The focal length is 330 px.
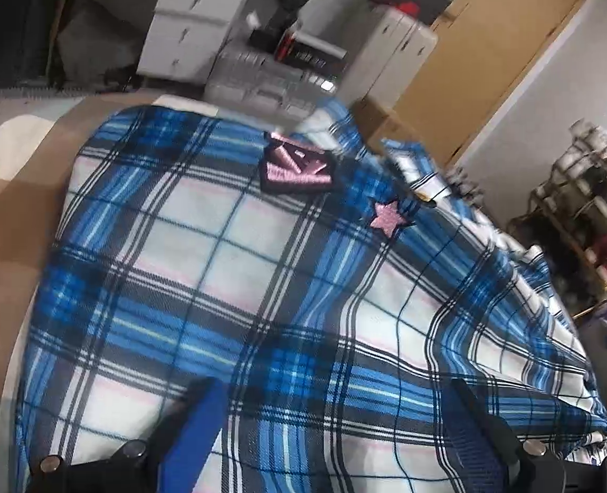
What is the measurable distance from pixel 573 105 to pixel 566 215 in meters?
0.858

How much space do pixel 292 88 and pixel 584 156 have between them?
4.331ft

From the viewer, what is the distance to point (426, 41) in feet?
3.811

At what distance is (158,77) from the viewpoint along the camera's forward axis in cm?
121.7

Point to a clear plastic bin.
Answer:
(264, 81)

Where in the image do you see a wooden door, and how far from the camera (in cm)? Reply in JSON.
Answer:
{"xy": [501, 45], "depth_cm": 149.0}

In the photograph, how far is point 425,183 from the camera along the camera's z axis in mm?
394

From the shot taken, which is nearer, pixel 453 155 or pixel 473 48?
pixel 473 48

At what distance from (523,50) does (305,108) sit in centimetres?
163.2

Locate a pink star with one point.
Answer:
[388, 216]

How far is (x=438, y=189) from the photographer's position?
1.303 ft

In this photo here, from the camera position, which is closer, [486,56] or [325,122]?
[325,122]

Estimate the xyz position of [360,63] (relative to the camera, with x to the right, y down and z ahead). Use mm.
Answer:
(226, -818, 1254)

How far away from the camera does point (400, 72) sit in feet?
4.201

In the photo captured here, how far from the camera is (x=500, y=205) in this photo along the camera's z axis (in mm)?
1760

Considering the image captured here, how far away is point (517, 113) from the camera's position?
1.741 metres

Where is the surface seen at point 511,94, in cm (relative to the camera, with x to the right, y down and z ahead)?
(137.1, -112.1, 171.9)

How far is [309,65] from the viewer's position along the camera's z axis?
1.109 meters

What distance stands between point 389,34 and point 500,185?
4.001 ft

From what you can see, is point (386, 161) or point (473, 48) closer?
point (386, 161)
